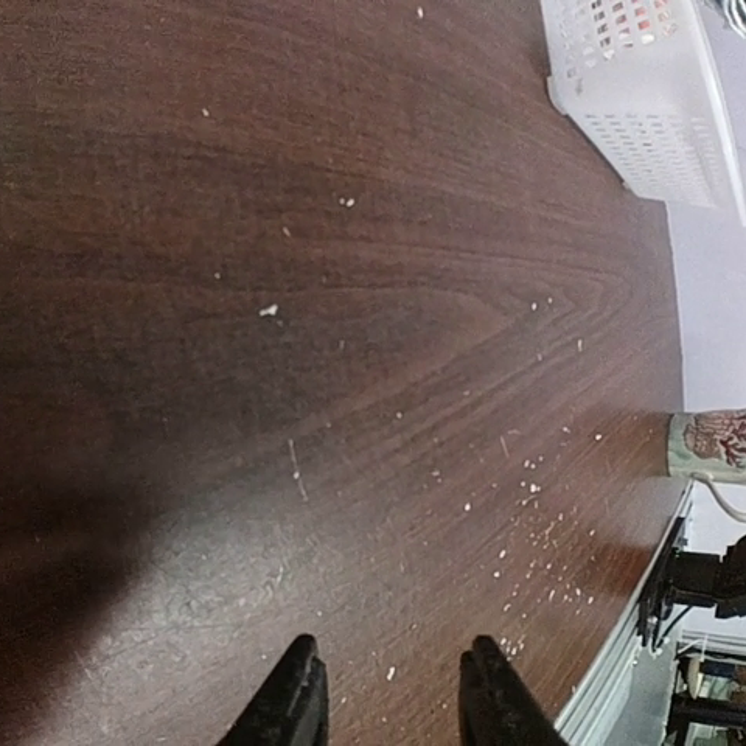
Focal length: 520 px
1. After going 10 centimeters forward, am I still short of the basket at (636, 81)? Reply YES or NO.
YES
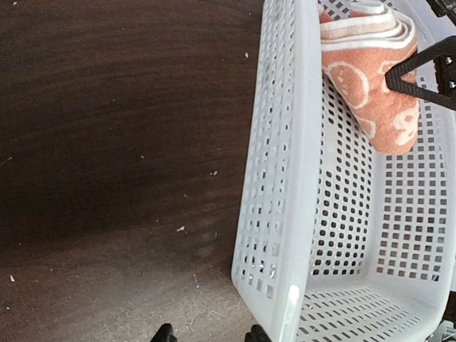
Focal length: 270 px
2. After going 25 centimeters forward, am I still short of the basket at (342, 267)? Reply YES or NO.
NO
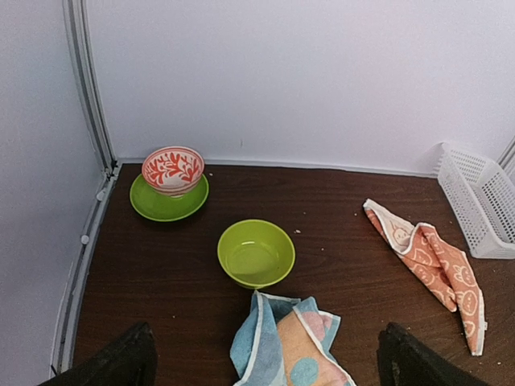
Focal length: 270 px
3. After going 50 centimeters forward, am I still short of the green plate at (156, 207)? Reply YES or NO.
NO
